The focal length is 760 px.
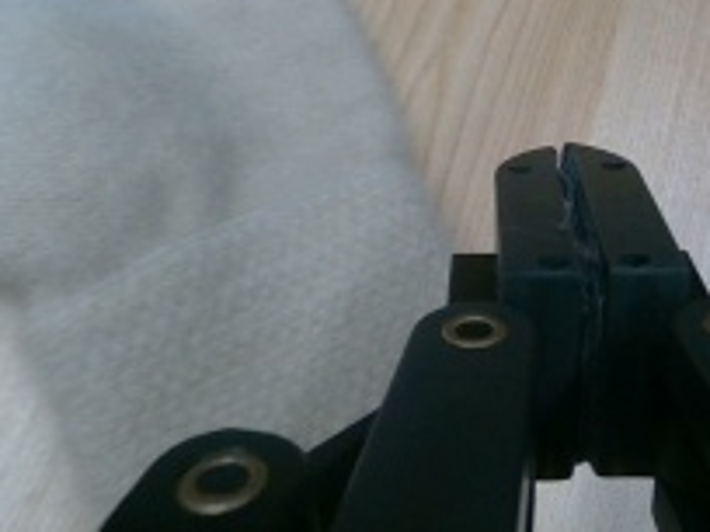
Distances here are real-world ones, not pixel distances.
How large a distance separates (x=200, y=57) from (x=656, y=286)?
125 mm

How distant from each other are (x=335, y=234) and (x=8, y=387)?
0.219 ft

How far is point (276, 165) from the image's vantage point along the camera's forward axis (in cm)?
16.6

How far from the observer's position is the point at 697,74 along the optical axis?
6.58 inches

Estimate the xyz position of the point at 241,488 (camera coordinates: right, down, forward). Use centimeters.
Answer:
(-0.9, 1.9, 6.7)

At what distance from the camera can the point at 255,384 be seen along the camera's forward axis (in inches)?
6.00

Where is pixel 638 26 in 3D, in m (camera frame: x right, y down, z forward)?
(0.068, -0.058, 0.171)

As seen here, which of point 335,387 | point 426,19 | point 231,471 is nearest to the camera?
point 231,471

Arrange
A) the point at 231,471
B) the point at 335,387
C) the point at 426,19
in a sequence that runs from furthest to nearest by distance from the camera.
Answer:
the point at 426,19 → the point at 335,387 → the point at 231,471

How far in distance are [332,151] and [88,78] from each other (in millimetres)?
52

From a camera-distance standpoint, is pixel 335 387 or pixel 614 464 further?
pixel 335 387

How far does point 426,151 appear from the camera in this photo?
0.544 ft

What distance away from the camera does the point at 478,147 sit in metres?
0.165

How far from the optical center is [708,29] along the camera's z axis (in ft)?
0.557

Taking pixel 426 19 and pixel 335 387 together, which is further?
pixel 426 19

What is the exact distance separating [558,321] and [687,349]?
1.6cm

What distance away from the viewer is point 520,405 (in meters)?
0.065

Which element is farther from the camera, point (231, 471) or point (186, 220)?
point (186, 220)

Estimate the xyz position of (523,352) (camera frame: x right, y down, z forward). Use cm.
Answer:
(1.6, 0.8, 7.2)

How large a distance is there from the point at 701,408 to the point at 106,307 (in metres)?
0.121

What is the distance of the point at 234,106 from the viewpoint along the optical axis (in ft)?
0.559

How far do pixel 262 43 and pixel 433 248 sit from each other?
6.1cm

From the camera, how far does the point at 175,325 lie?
0.514 ft
